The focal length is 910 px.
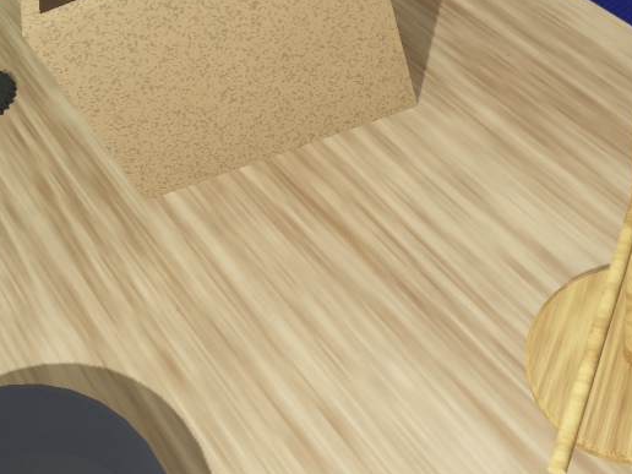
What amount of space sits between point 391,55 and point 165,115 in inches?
5.80

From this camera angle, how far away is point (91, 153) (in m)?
0.671

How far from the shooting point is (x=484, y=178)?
0.572 meters

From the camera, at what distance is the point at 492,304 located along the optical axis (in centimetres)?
52.6

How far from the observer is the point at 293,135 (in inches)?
24.07

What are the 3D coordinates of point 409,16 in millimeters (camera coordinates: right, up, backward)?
(68, 161, -660)

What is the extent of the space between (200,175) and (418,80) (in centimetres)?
16.5

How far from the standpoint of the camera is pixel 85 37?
0.505 metres

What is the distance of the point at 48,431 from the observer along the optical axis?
0.536m

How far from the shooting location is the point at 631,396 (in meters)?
0.466

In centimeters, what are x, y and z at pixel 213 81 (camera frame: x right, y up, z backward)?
(-6.3, 9.6, -55.4)

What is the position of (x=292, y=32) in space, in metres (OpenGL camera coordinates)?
(-0.014, 0.122, -0.536)

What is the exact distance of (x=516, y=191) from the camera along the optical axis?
561mm

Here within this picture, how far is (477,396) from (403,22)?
0.954 feet

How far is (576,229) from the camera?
0.537m
